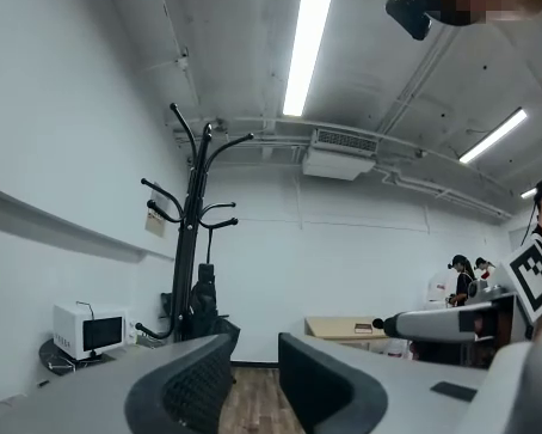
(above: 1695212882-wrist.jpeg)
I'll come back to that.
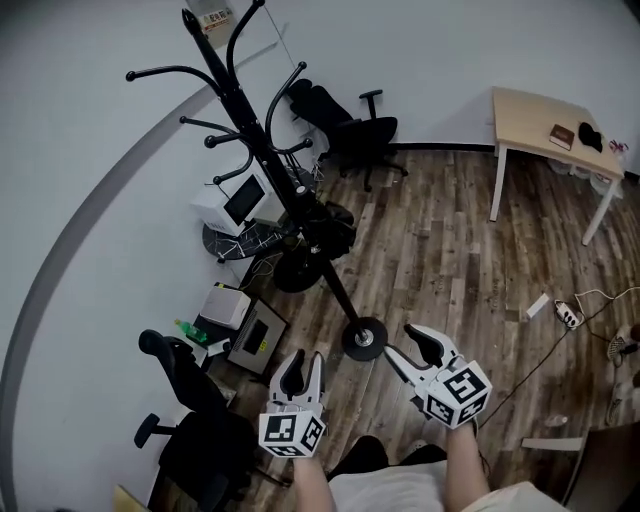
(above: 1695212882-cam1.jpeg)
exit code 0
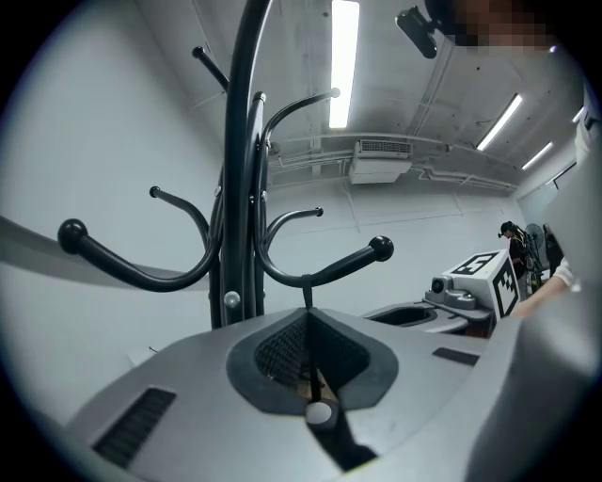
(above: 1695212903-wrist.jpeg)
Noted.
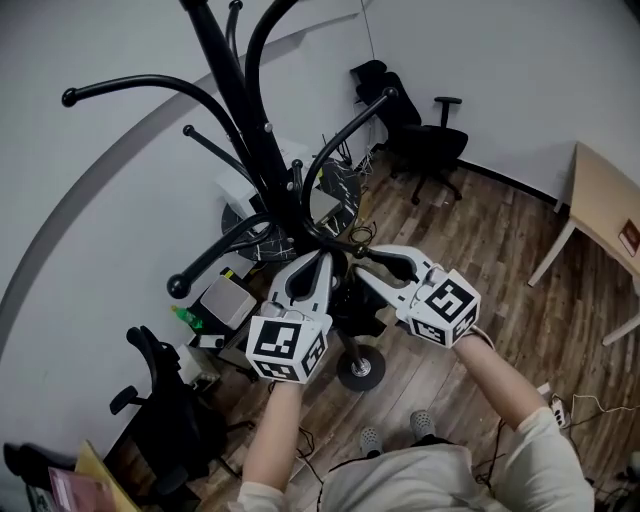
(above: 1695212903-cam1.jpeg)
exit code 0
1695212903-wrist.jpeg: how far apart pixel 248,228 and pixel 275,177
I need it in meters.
2.69
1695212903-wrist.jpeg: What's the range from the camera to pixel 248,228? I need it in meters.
0.13
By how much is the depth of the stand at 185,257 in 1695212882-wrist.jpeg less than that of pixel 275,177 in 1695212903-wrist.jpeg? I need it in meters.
2.07
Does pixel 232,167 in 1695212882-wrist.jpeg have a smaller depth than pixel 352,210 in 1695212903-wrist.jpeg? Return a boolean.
false
